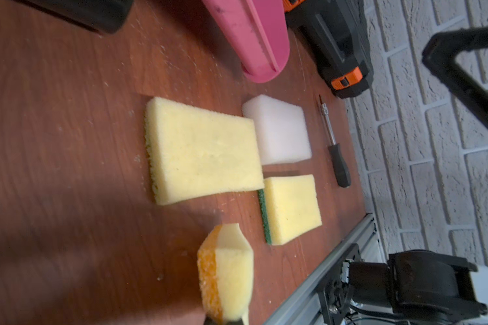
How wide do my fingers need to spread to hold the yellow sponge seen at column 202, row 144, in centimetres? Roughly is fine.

Roughly 7 cm

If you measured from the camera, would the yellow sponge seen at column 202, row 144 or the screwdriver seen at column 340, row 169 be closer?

The yellow sponge

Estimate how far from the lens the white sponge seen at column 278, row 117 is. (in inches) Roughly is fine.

Roughly 10 in

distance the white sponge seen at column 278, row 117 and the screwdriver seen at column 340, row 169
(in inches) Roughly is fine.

Roughly 10 in

